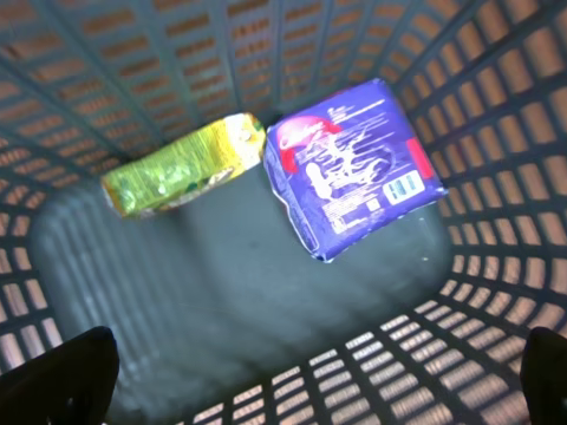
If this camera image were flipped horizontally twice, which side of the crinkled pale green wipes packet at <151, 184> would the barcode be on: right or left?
Right.
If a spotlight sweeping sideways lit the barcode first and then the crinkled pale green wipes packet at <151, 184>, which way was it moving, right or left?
Left.
